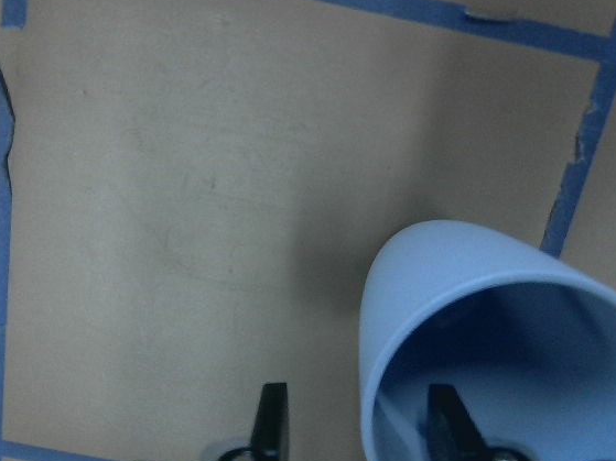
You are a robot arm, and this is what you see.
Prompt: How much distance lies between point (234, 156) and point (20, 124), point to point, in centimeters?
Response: roughly 9.0 centimeters

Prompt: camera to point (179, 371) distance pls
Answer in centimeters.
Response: roughly 24.5 centimeters

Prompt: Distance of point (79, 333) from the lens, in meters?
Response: roughly 0.241 meters

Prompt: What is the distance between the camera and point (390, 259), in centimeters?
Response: roughly 19.3 centimeters

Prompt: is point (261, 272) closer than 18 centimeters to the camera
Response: no

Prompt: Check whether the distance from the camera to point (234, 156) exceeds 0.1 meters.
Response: yes

